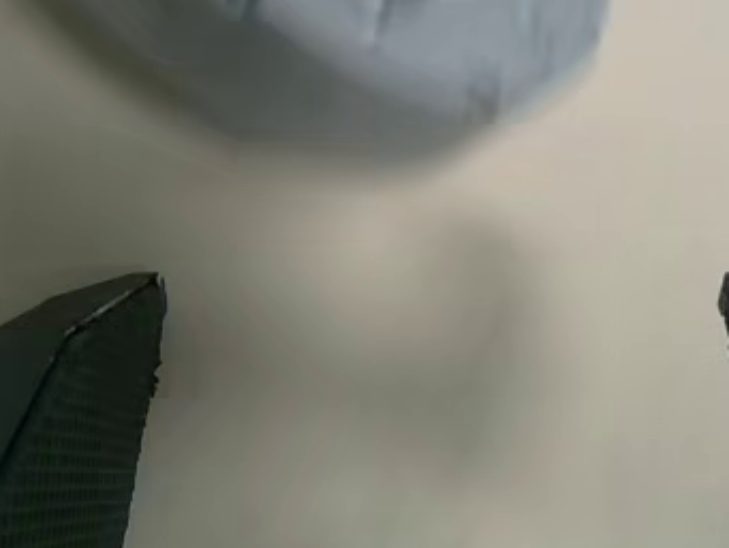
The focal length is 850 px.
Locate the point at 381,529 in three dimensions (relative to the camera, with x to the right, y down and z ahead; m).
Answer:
(0.002, 0.034, 0.114)

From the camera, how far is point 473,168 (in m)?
0.143

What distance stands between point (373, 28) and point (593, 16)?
0.163 feet

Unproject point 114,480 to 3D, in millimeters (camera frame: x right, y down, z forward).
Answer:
(-24, 20, 82)

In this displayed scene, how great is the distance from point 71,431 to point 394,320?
6.2 cm

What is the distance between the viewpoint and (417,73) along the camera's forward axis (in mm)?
103

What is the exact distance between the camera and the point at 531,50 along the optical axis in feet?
0.385

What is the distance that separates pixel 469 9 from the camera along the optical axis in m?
0.109

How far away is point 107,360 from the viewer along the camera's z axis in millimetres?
80

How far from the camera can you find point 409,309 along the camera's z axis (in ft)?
0.420

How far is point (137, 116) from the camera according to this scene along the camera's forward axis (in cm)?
10.8

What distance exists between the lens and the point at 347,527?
0.111m

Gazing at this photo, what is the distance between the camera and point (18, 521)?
62mm

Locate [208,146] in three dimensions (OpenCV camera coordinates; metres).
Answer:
(-0.021, -0.017, 0.114)
